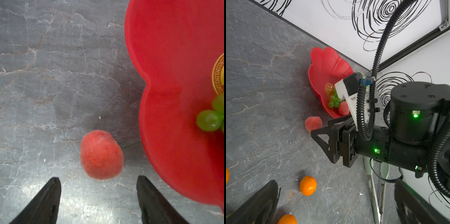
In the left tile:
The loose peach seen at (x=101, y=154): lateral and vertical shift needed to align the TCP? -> Move the gripper 0.4 centimetres right and 1.5 centimetres up.
